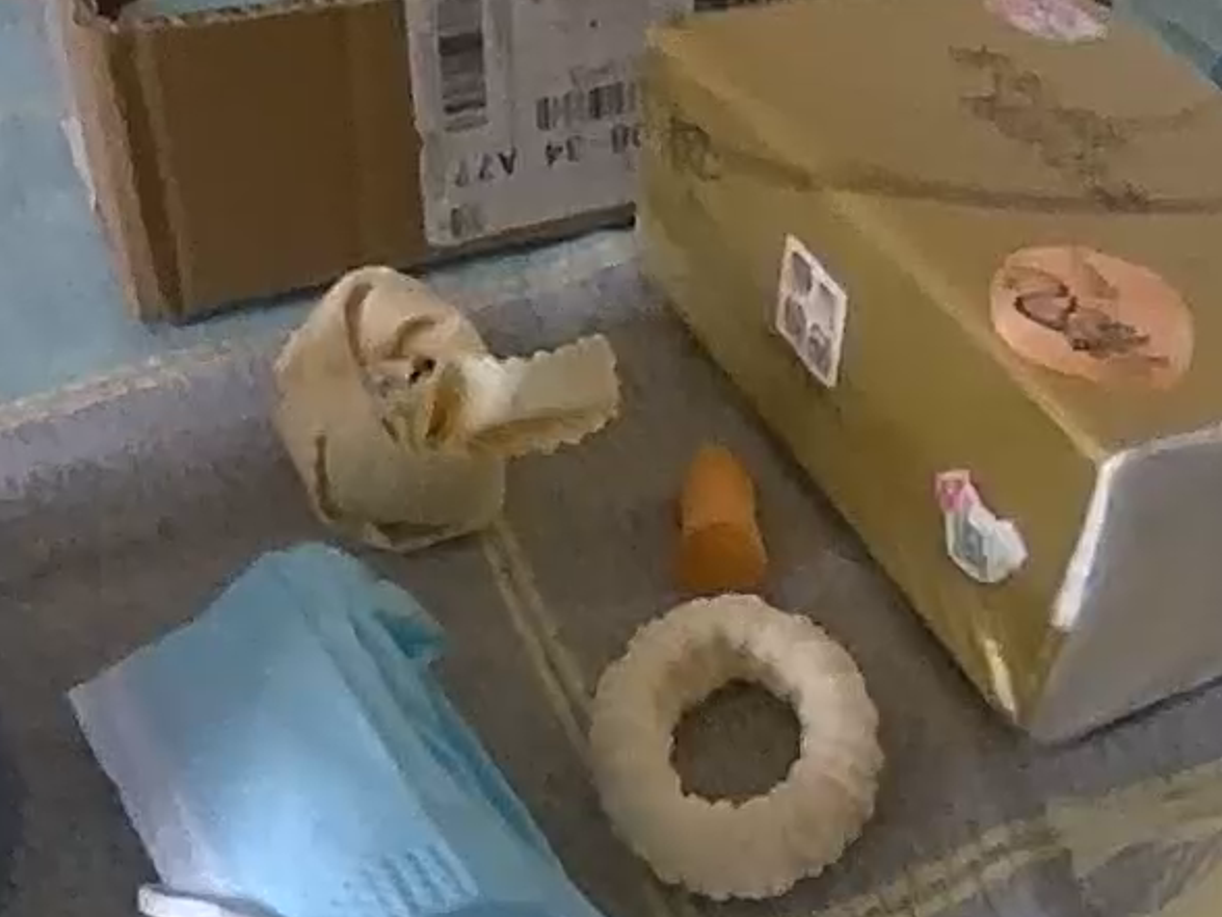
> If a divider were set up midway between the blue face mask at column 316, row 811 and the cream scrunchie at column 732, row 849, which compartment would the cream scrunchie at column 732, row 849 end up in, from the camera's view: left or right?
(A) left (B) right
B
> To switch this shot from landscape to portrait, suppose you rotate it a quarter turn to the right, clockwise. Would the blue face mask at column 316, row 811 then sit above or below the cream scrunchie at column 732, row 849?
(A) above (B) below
A
